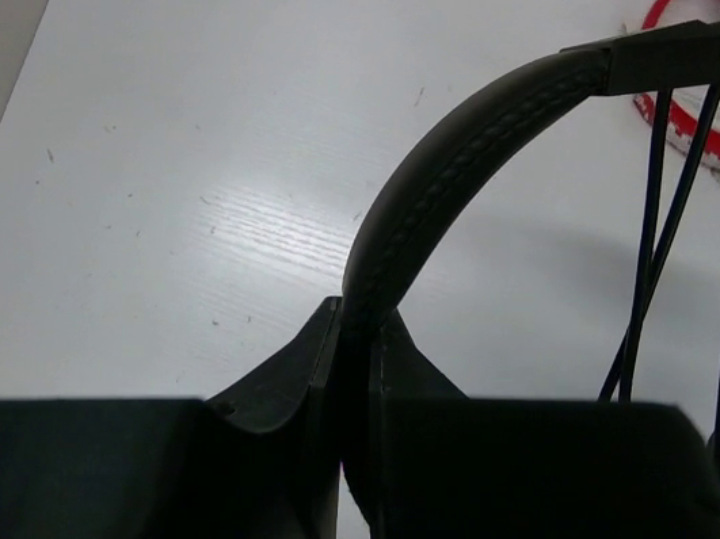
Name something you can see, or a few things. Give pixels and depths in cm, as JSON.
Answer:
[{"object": "padded headband", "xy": [450, 180], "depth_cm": 10.1}]

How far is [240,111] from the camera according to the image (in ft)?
1.329

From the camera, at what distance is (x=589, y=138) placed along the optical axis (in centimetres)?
38.8

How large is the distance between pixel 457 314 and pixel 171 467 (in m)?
0.365

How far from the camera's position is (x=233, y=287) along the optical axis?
1.309ft

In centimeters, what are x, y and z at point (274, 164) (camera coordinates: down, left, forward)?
(-7.9, 6.4, 40.1)

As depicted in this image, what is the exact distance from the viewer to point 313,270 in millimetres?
396

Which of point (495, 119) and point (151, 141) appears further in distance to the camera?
point (151, 141)

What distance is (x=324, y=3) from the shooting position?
40.5 centimetres

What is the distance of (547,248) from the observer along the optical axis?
386 millimetres

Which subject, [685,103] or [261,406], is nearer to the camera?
[261,406]

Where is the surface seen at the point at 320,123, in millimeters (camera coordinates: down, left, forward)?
(-110, 30, 401)

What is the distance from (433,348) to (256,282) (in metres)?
0.138

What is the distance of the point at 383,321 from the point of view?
4.46 inches

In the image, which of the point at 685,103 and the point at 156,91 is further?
the point at 156,91

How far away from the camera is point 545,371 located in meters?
0.382

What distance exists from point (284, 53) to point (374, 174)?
0.386 ft

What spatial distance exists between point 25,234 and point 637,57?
43.9 cm
